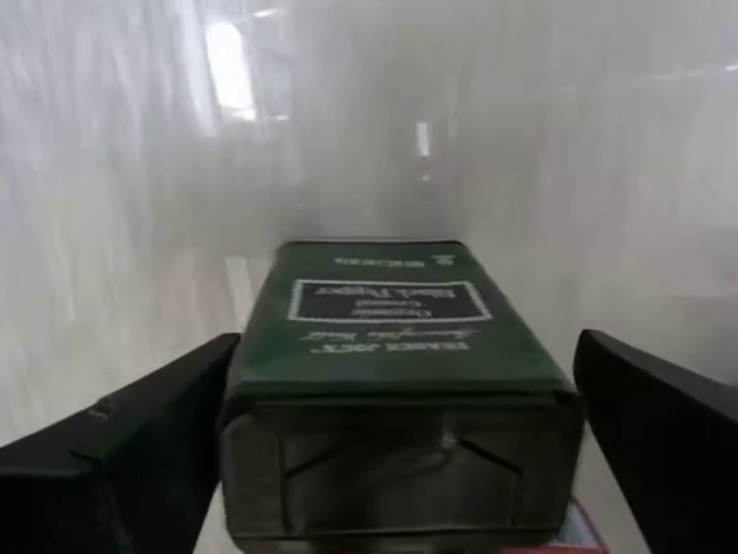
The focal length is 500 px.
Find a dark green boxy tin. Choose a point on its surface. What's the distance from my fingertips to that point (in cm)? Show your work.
Where the fingertips would meet: pixel (421, 361), depth ≈ 10.9 cm
Dark green boxy tin: pixel (402, 420), depth ≈ 7.7 cm
Ahead = object depth - fingertip depth = 7.7 - 10.9 = -3.2 cm
Right of the fingertips ≈ -0.6 cm
Down from the fingertips ≈ 0.4 cm
Distance = sqrt(ahead^2 + right^2 + down^2) = sqrt((-3.2)^2 + (-0.6)^2 + 0.4^2) = 3.3 cm
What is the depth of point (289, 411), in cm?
7.6
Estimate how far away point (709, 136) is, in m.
0.150
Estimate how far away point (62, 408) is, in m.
0.173
